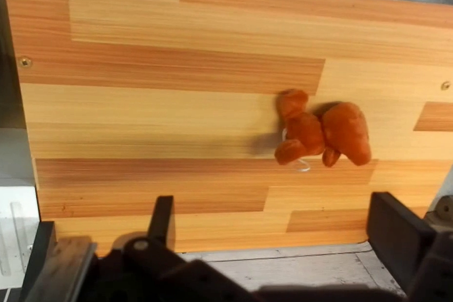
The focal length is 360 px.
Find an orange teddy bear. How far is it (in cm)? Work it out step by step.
Position in the image: (330, 135)
Opposite edges: (285, 127), (367, 129)
Size in pixels = sqrt((367 - 285)^2 + (129 - 127)^2) = 82 px
Physical size ≈ 6.0 cm
Depth = focal length * physical size / size in pixels = 360 * 6.0 / 82 = 26.3 cm
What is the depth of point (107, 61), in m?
0.246
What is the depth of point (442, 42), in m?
0.281
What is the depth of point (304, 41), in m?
0.262
